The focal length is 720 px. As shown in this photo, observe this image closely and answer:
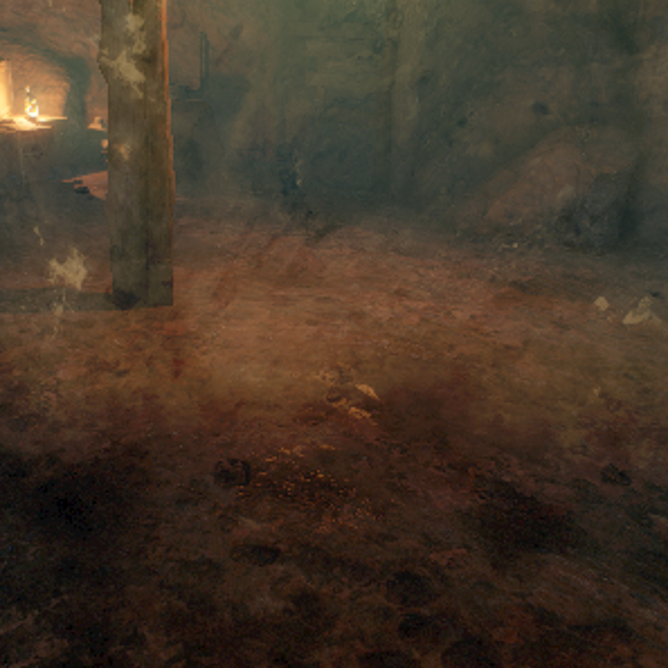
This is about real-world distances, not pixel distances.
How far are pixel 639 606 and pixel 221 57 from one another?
43.7ft

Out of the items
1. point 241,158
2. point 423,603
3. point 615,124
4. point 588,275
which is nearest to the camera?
point 423,603

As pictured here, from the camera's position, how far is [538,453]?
14.7ft

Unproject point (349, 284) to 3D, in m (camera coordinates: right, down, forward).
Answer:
(0.14, -0.52, 7.29)

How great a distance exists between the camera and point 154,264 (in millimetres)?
6308

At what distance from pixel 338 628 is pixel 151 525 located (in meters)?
1.11

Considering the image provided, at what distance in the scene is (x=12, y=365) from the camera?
5.21 metres

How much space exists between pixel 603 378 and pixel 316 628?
3339 millimetres

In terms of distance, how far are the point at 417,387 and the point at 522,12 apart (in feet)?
26.3

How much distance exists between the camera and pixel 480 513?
3850 mm

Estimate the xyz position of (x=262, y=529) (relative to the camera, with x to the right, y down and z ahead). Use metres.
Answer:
(-0.36, 0.95, 3.55)

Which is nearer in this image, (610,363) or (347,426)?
(347,426)

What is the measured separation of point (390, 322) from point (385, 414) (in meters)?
1.64

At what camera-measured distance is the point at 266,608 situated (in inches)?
123

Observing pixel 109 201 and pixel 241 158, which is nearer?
pixel 109 201

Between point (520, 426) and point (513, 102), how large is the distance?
7.10 metres

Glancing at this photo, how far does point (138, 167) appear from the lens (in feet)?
19.6

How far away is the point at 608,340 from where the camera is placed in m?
6.20

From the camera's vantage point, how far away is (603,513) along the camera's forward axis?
400cm

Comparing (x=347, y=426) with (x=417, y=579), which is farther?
(x=347, y=426)

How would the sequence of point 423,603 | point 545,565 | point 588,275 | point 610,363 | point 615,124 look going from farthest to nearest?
1. point 615,124
2. point 588,275
3. point 610,363
4. point 545,565
5. point 423,603

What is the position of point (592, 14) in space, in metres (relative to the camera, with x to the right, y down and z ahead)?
(3.56, -4.45, 9.98)

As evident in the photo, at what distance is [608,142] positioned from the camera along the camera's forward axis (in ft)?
31.1
